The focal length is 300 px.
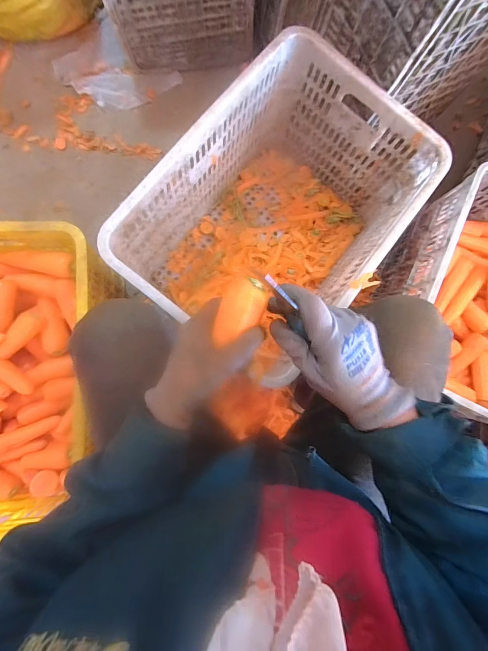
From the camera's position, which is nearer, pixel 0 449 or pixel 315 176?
pixel 0 449

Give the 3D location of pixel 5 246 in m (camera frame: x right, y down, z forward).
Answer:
(-0.479, -0.158, 0.603)

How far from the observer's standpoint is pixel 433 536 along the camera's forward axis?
247 mm

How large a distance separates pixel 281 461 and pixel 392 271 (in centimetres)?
70.7

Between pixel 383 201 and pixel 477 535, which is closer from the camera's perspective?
pixel 477 535

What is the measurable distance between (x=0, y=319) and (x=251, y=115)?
2.308ft

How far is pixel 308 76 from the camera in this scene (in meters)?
0.69

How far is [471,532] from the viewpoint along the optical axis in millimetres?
234

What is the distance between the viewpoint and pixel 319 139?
81.8 cm

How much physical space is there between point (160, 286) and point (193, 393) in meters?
0.59

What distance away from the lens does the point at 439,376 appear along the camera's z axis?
377mm

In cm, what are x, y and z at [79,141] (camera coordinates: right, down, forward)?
(-48.0, -53.9, 87.7)

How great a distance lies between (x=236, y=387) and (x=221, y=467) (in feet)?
1.12

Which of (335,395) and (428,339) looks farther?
(428,339)

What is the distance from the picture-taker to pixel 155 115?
0.91 metres

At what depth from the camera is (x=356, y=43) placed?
659 millimetres

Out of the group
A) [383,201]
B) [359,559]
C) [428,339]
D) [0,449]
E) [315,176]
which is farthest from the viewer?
[315,176]

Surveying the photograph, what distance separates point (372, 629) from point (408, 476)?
0.12 m

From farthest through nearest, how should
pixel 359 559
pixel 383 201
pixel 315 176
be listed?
pixel 315 176, pixel 383 201, pixel 359 559

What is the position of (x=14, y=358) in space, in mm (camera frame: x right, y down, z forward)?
(-465, 67, 607)

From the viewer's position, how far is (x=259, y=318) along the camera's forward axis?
0.919 feet

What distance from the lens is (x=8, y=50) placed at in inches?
34.65

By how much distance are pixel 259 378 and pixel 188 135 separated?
0.46 m
